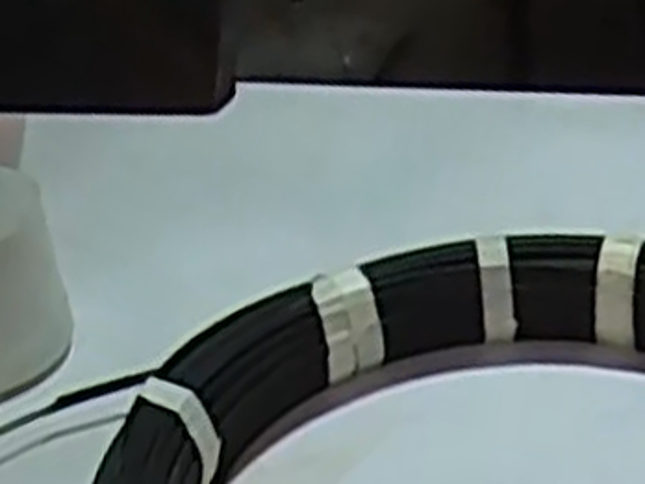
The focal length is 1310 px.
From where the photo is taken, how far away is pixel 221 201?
68.5 centimetres

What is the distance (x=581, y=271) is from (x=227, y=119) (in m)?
0.24

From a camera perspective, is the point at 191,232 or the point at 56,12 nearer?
the point at 56,12

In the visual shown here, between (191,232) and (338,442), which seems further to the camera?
(191,232)

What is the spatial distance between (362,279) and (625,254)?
10.7 centimetres

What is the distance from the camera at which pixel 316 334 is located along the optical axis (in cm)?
52.3

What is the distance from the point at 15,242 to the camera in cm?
53.9

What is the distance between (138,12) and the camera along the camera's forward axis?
0.35 m

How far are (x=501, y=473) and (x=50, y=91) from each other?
23.1 centimetres

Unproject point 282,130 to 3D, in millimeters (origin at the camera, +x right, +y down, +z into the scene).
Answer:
(-22, -61, 725)

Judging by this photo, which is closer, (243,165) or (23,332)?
(23,332)

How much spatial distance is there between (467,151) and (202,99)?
15.94 inches

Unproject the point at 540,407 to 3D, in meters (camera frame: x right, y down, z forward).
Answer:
(0.088, 0.067, 0.524)

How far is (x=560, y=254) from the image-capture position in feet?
1.75

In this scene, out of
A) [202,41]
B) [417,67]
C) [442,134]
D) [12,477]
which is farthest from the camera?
[417,67]

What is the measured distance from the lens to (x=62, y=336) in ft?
1.88

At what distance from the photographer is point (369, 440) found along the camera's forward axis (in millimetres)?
509

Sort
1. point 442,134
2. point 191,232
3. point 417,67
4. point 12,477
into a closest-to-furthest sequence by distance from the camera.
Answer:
point 12,477
point 191,232
point 442,134
point 417,67

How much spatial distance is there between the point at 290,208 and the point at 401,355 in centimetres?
16.8

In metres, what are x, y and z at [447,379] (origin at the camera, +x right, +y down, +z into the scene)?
(0.052, 0.057, 0.544)

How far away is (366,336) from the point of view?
1.737 feet

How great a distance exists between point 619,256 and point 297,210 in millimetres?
222

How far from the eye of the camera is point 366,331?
52.9 centimetres
